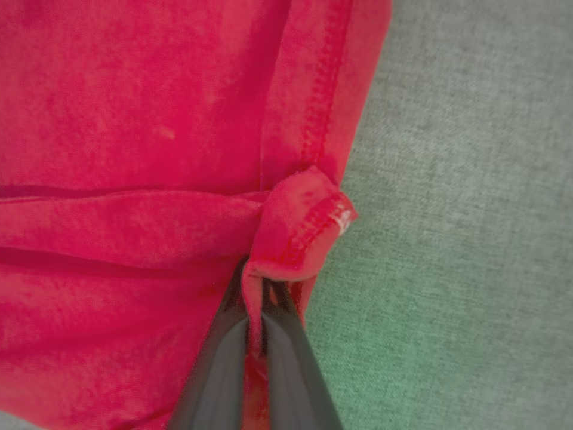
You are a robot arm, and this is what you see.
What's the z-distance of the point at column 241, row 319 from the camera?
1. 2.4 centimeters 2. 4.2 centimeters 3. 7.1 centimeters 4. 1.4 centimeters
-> 3
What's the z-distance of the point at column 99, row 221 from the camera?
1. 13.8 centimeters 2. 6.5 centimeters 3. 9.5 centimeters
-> 3
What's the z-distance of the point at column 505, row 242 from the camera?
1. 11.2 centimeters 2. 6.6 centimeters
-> 1
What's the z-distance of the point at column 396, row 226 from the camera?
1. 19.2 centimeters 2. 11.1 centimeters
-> 2
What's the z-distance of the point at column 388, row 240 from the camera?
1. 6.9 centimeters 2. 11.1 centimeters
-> 2
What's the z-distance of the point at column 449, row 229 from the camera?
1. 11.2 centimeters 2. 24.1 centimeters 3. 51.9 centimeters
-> 1
